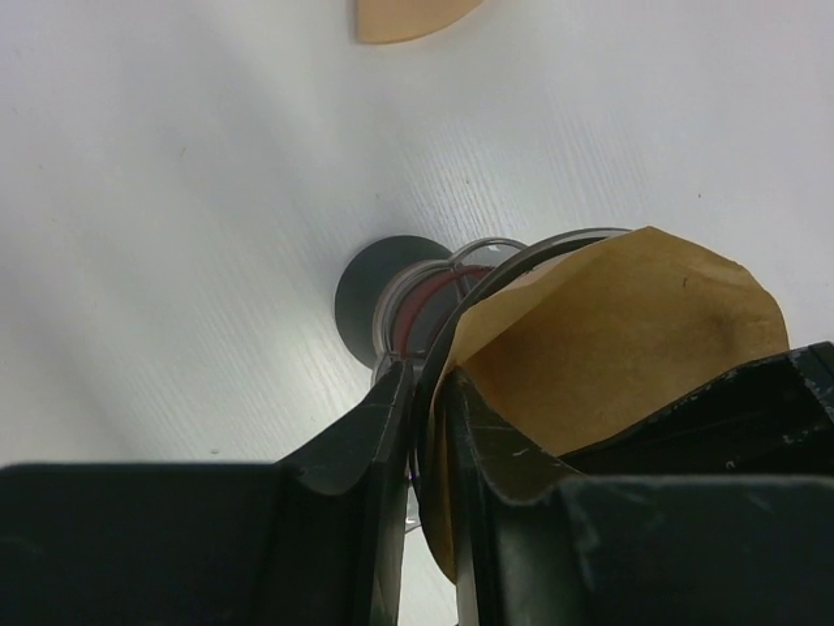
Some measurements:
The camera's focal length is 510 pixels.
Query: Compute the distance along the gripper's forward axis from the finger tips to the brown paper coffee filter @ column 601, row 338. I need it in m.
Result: 0.016 meters
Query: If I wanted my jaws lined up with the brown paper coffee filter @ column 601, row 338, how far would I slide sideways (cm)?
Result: 5.5 centimeters right
